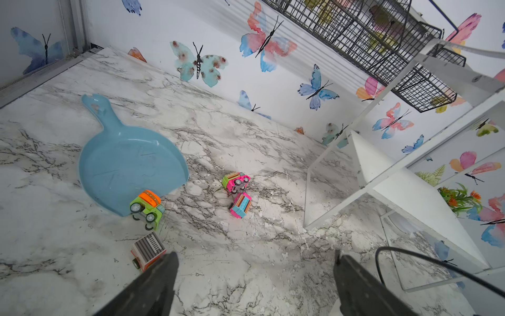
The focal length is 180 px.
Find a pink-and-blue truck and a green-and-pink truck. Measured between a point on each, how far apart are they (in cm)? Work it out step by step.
Pink-and-blue truck: at (240, 205), depth ≈ 30.8 cm
Green-and-pink truck: at (236, 182), depth ≈ 34.1 cm
Difference across the image ≈ 3.5 cm
Depth difference = 34.1 - 30.8 = 3.3 cm
Distance = √(difference across the image² + depth difference²) = √(3.5² + 3.3²) = 4.8 cm
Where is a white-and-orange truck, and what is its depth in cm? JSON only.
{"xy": [147, 250], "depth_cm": 20.8}
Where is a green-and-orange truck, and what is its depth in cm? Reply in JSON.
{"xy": [146, 209], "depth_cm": 24.0}
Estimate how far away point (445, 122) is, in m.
0.660
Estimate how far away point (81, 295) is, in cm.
18.6
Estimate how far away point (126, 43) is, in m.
0.459
